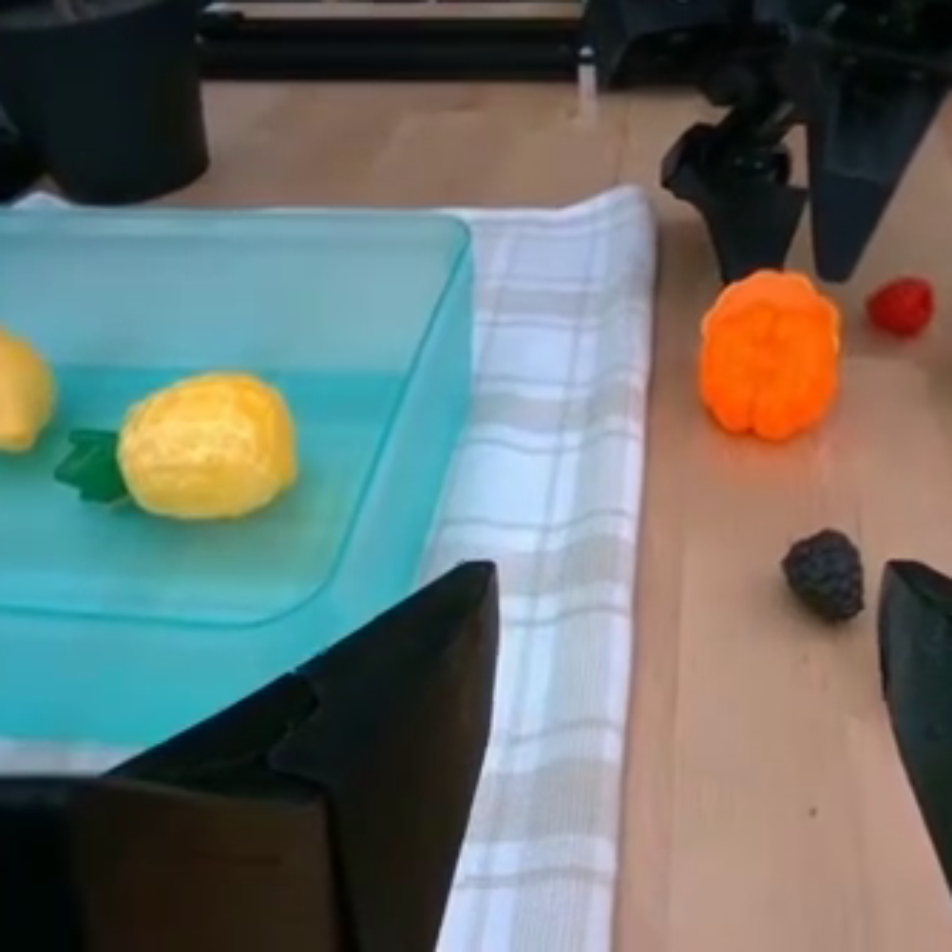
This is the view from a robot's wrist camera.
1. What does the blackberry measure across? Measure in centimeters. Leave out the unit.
2.2
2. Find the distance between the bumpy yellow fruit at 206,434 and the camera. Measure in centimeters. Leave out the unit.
28.1
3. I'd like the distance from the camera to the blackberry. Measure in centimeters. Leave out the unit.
27.1
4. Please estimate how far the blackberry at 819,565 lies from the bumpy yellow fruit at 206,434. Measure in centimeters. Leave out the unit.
18.9
